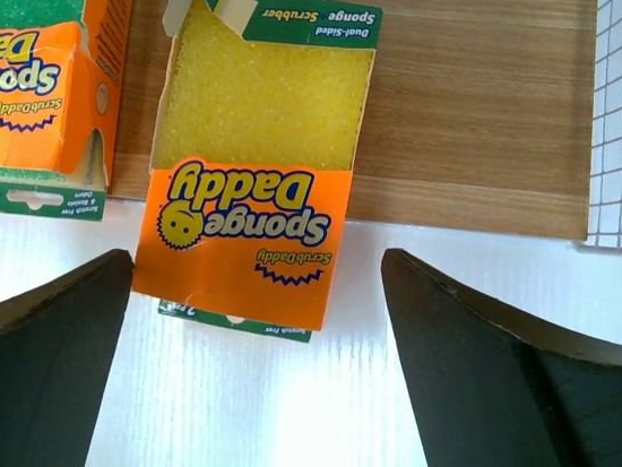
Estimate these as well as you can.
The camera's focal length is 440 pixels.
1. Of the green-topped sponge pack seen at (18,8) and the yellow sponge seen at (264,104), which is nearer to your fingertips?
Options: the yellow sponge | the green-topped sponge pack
the yellow sponge
